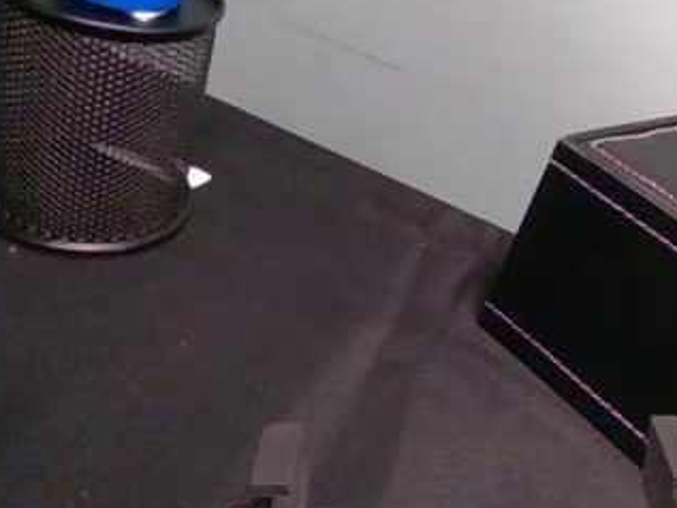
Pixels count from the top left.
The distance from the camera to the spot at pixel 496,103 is 69.5 centimeters.
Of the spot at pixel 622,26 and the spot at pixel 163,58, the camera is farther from the spot at pixel 622,26.
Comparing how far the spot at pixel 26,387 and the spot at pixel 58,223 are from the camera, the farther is the spot at pixel 58,223.
